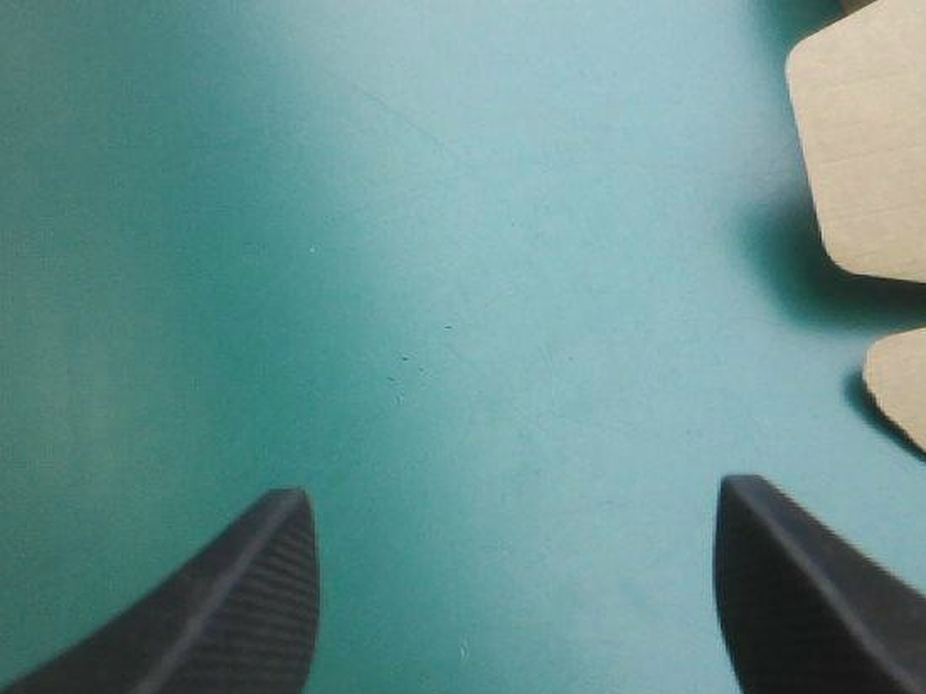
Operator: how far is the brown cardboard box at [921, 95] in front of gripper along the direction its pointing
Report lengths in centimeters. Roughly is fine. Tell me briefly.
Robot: Looks like 30 cm.
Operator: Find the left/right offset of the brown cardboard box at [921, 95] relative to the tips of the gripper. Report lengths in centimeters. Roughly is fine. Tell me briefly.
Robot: From here, 19 cm right.
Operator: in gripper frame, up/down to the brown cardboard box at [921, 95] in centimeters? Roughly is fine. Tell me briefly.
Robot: Target offset 3 cm up.
